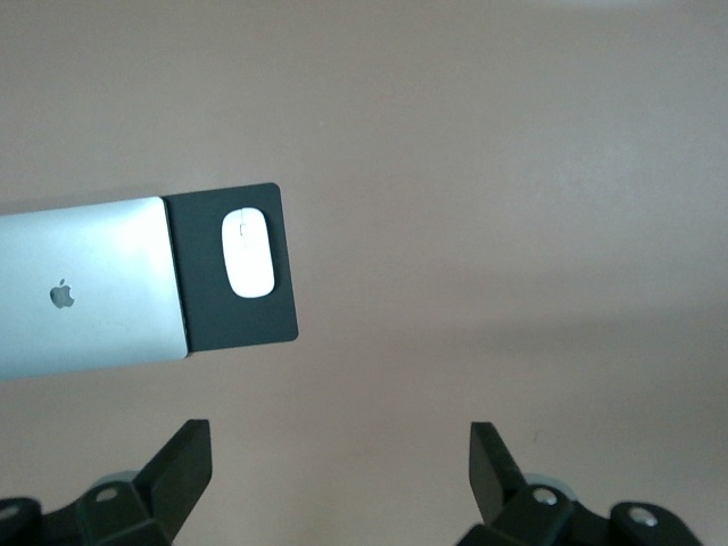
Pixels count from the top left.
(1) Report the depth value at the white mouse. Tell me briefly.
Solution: The camera is 56.2 centimetres from the white mouse.
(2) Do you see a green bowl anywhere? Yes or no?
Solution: No
